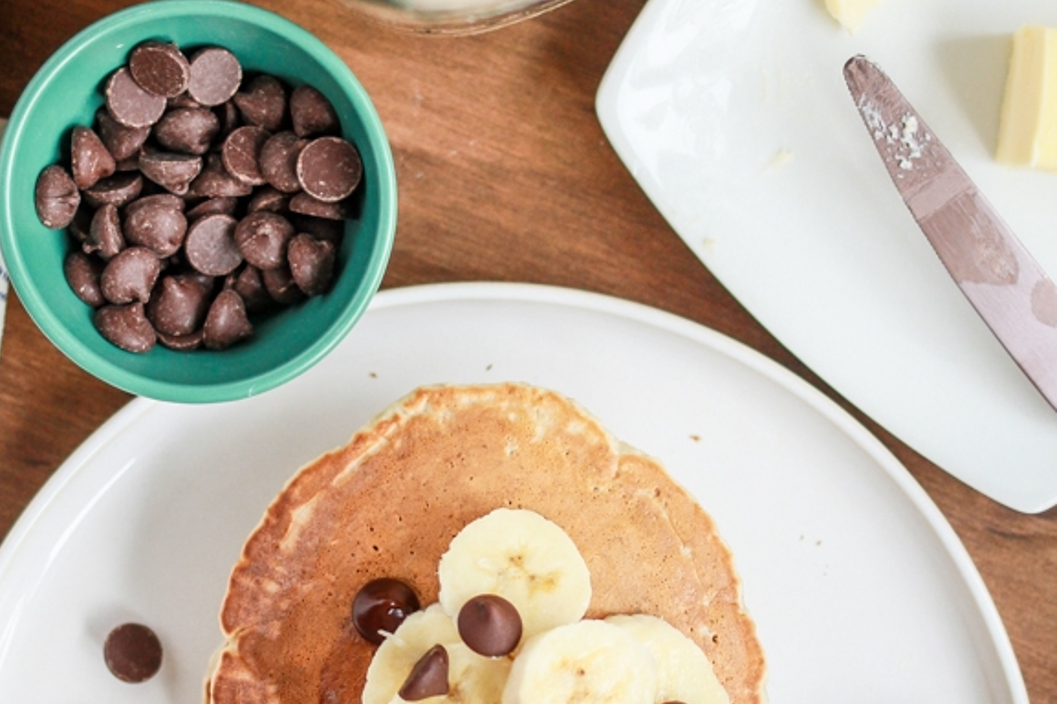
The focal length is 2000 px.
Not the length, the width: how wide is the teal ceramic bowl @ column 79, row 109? 8.1cm.
